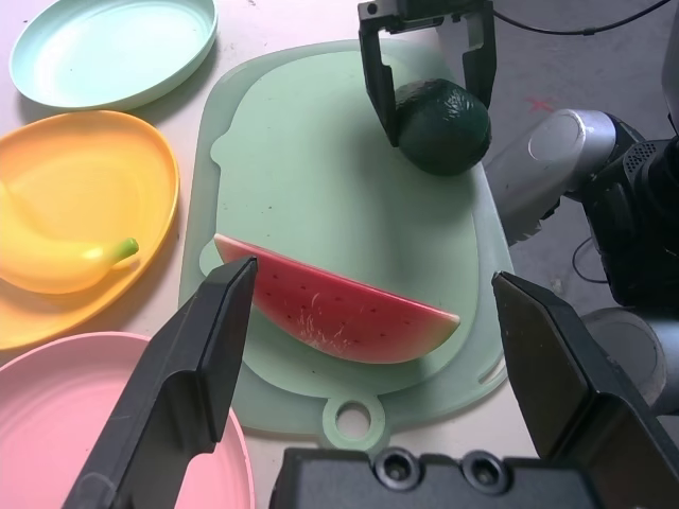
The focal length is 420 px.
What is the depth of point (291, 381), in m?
0.22
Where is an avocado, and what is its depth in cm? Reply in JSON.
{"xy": [444, 122], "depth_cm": 25.4}
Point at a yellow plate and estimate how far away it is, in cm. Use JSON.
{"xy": [92, 175], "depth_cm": 31.3}
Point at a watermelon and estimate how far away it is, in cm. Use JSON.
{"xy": [352, 320], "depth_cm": 18.4}
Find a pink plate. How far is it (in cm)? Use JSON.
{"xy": [59, 389], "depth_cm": 22.2}
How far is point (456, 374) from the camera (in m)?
0.21
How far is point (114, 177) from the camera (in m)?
0.31
